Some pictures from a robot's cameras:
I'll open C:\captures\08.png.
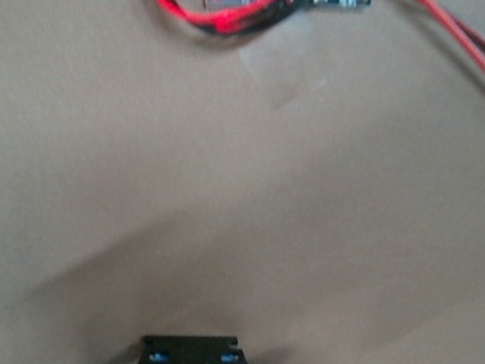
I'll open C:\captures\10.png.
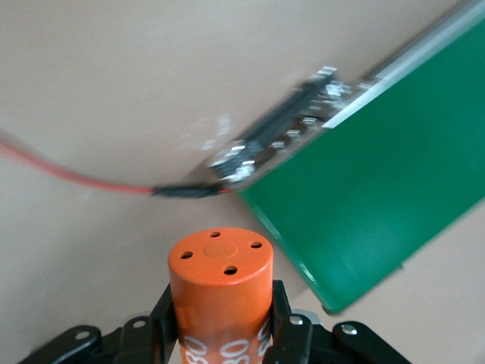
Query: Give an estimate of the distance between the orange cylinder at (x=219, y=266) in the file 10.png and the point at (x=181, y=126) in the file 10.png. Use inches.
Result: Approx. 6.5in.
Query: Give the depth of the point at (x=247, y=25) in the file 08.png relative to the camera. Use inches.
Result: Approx. 5.7in.
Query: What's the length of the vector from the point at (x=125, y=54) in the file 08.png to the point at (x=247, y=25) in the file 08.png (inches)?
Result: Approx. 1.4in.
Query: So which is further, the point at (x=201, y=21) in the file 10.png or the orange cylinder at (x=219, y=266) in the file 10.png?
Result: The point at (x=201, y=21) in the file 10.png.
